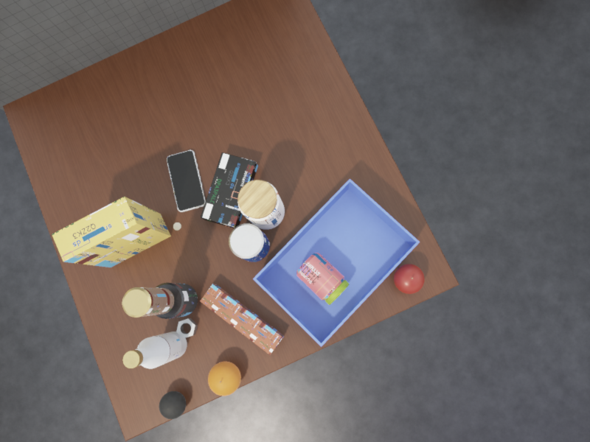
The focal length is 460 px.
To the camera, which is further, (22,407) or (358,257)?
(22,407)

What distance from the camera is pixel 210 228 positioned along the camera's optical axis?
1.070 metres

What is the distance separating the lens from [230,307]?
3.291ft

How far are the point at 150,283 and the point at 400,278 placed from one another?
0.567 meters

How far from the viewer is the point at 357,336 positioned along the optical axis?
166.1 centimetres

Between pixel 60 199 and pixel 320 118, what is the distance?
65.8 cm

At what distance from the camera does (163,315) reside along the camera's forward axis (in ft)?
3.068

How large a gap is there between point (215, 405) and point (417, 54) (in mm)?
1549

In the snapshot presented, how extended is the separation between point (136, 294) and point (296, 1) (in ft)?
2.671

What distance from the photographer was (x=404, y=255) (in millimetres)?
957

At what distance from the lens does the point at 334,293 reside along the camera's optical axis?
3.147 ft

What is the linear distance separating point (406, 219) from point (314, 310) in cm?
29.5

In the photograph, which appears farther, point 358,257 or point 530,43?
point 530,43

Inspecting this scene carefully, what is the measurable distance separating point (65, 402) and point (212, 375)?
1056mm

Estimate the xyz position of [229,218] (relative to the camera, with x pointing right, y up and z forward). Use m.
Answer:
(-0.147, 0.006, 1.031)

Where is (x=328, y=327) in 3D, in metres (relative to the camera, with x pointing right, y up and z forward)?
(0.075, -0.237, 1.014)

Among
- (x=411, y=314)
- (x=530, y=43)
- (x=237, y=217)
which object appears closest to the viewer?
(x=237, y=217)

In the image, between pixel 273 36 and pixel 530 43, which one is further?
pixel 530 43

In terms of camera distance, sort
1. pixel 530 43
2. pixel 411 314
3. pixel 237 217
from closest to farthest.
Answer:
pixel 237 217 → pixel 411 314 → pixel 530 43

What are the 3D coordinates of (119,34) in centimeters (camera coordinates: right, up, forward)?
(-42.2, 45.1, 110.0)

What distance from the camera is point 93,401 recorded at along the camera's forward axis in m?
1.686

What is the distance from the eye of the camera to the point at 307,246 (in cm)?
104.5

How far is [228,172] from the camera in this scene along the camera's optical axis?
1.048 m
